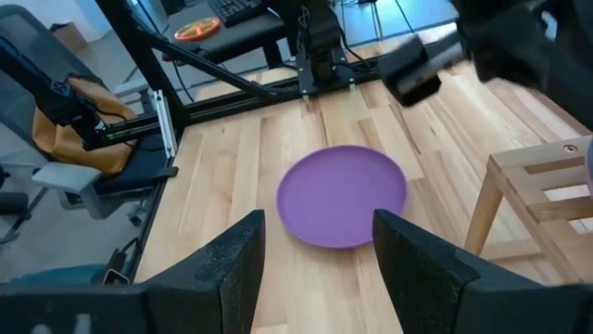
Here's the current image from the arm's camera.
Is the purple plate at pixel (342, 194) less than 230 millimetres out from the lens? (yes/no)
No
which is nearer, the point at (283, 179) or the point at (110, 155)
The nearer one is the point at (283, 179).
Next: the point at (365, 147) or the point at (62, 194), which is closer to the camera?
The point at (365, 147) is in front.
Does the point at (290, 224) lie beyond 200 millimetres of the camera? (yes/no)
Yes
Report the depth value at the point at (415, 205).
Close to 434 millimetres.
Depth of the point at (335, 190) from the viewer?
Maybe 483 millimetres.
